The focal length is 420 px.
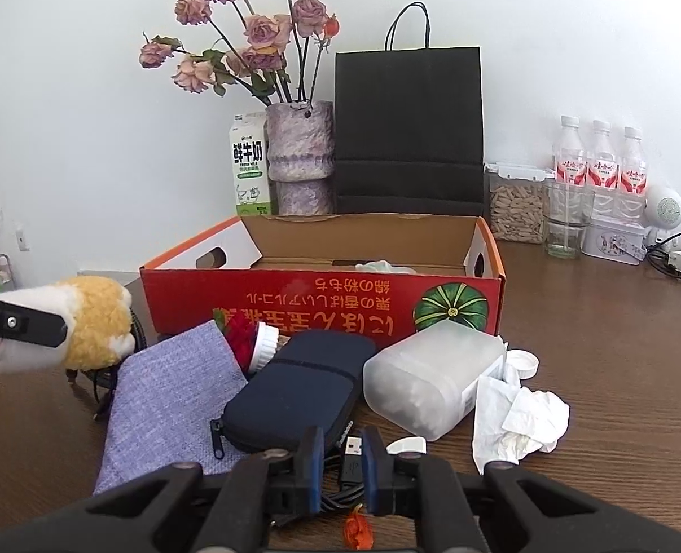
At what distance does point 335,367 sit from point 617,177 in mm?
652

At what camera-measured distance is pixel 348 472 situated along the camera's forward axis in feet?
0.69

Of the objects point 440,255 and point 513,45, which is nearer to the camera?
point 440,255

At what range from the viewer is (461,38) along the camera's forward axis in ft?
2.20

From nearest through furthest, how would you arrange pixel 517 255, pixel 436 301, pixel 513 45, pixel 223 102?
pixel 436 301, pixel 517 255, pixel 513 45, pixel 223 102

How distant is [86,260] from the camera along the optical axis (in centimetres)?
121.6

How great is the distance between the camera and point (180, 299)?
37.6 centimetres

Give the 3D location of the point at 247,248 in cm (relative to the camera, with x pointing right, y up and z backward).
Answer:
(-12.7, 4.0, -56.9)

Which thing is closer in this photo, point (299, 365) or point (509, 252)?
point (299, 365)

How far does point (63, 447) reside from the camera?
240 millimetres

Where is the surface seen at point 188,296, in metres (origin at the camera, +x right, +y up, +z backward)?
(-0.141, -0.016, -0.373)

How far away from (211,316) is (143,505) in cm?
31.8

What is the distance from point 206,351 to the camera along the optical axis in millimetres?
274

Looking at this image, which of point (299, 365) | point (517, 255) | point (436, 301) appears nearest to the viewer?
point (299, 365)

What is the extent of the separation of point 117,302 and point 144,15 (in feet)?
3.31

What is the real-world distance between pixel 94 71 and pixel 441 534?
1.33 meters

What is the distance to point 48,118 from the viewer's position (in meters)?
1.08

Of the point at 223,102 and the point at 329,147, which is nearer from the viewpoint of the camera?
the point at 329,147

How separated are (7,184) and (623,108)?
6.438 feet

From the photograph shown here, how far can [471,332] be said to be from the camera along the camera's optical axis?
289 millimetres

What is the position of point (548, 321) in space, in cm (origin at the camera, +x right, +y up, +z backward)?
(21.0, -4.0, -38.7)

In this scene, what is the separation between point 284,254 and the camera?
1.935 ft

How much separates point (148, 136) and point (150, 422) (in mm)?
969
